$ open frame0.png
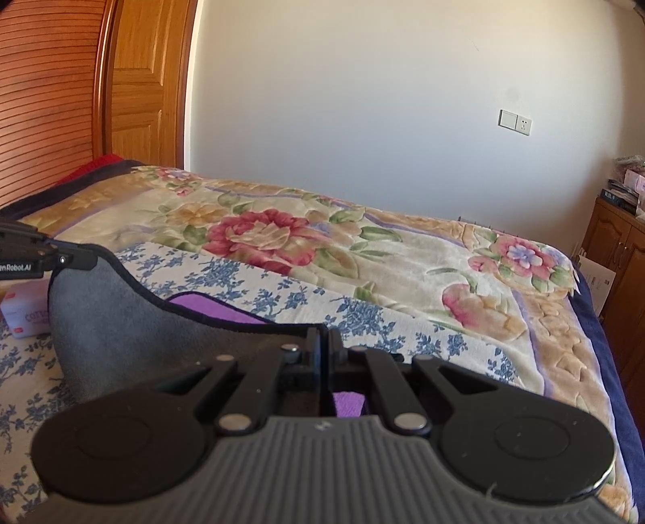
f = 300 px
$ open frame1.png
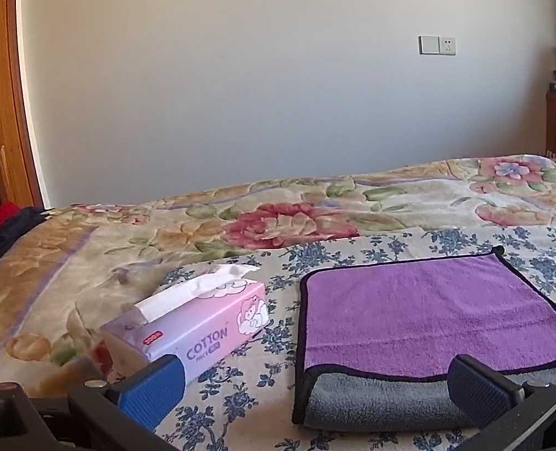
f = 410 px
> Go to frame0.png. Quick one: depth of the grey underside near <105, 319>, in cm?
18.6cm
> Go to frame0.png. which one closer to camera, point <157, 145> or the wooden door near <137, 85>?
the wooden door near <137, 85>
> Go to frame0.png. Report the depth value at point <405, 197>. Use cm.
146.6cm
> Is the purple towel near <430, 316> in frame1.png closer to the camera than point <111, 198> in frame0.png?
yes
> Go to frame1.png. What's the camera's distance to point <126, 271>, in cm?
67.1cm
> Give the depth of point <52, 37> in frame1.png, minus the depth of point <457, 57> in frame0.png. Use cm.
51.6cm
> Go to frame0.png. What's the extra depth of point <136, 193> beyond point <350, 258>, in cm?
13.2cm
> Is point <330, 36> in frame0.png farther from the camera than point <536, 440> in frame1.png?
yes
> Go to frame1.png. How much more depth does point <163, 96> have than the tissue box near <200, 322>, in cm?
133.1cm
